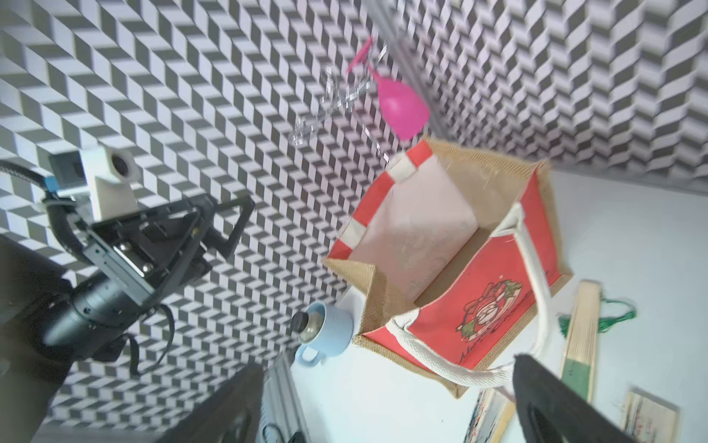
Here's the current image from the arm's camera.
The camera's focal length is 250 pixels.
1. Q: distance between the spot at [570, 237] and the spot at [304, 67]?
Options: 56.4 centimeters | 123.3 centimeters
56.4 centimeters
2. Q: distance between the spot at [584, 393] and the spot at [218, 390]?
Options: 60.1 centimeters | 88.8 centimeters | 131.3 centimeters | 40.7 centimeters
40.7 centimeters
3. Q: distance between the spot at [163, 44] and the spot at [652, 78]?
Options: 66.7 centimeters | 34.8 centimeters
66.7 centimeters
4. So how far away from us is the spot at [218, 390] in this picture?
Options: 10.6 centimeters | 7.5 centimeters
7.5 centimeters
5. Does the spot at [584, 393] sit beyond the 73 centimeters mark from the camera?
Options: No | Yes
No
6. what depth is the spot at [304, 67] at
Options: 27.7 centimeters | 15.0 centimeters | 51.1 centimeters | 94.1 centimeters
51.1 centimeters
